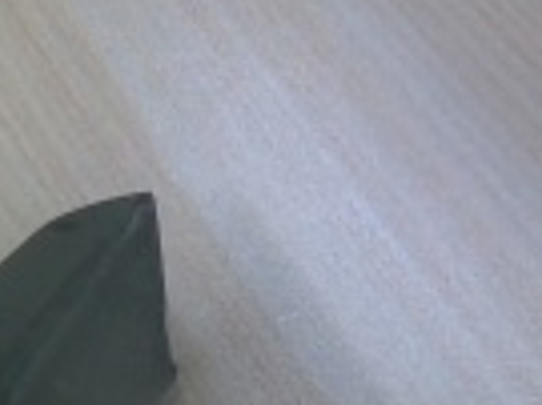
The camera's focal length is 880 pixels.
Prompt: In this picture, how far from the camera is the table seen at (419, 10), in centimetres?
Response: 12.8 cm

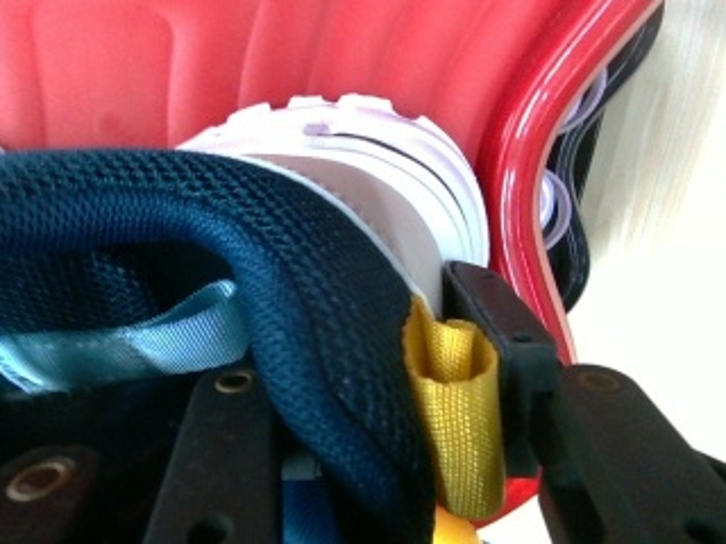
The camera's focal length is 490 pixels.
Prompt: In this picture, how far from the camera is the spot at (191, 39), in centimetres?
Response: 12.5 cm

